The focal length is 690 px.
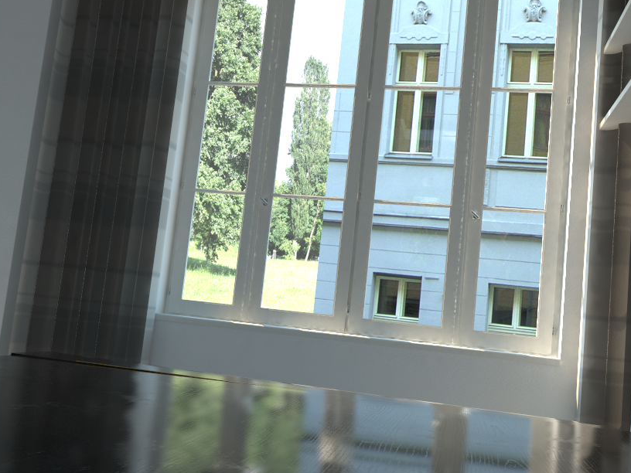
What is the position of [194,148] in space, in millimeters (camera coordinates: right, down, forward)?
(-664, -485, 3735)

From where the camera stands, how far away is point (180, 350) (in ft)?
11.4

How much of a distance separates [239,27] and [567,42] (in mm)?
1708

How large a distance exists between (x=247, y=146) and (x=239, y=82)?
0.37m

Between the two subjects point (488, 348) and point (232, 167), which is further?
point (232, 167)

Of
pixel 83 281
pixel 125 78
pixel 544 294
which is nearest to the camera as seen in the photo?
pixel 544 294

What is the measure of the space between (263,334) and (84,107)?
1.62 meters

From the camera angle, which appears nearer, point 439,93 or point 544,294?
point 544,294

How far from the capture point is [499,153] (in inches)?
135

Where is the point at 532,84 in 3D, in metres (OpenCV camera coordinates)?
(1.07, -0.75, 3.43)

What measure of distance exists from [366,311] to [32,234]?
1846mm

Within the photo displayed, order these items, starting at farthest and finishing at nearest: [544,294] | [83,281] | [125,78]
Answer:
[125,78] > [83,281] > [544,294]

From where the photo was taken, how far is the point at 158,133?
3.63 meters

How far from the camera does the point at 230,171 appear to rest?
3.68 meters

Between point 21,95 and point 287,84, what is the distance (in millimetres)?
1484

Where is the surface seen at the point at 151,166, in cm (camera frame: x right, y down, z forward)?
(-85, -36, 353)

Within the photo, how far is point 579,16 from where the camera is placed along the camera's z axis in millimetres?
3384

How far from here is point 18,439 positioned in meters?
0.66

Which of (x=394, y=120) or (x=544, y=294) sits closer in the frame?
(x=544, y=294)

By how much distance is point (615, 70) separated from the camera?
3244 mm

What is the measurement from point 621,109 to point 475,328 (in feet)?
3.84

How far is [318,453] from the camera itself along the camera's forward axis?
0.75 m

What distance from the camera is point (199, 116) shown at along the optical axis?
375 centimetres
